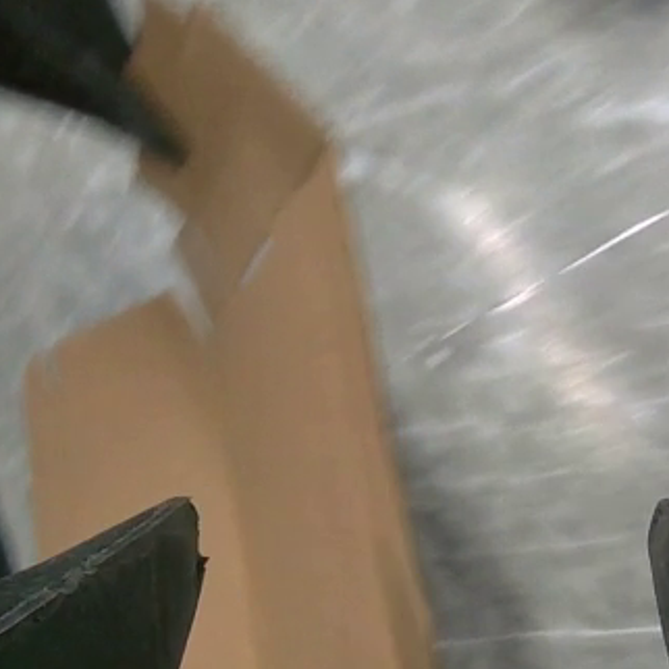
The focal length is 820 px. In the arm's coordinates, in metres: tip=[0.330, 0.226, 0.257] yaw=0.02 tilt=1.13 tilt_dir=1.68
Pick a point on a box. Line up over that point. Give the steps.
Box: pixel (333, 564)
Going straight down, the gripper lands at: (544, 583)
Error right in the image ~ -0.041 m
Error up in the image ~ -0.003 m
Image right, in the arm's axes = (cos(yaw), sin(yaw)) = (cos(0.02), sin(0.02)) = (1.000, 0.020)
Image up, in the arm's axes = (-sin(yaw), cos(yaw)) = (-0.020, 1.000)
Move = error right * image right + error up * image up = -0.041 * (1.000, 0.020) + (-0.003) * (-0.020, 1.000) = (-0.041, -0.004) m
Target = tip + move = (0.330, 0.226) + (-0.041, -0.004) = (0.289, 0.222) m
Distance to move = sqrt((-0.041)**2 + (-0.004)**2) = 0.041 m
Lined up before moving (within 0.02 m)? 0.041 >= 0.02, so no
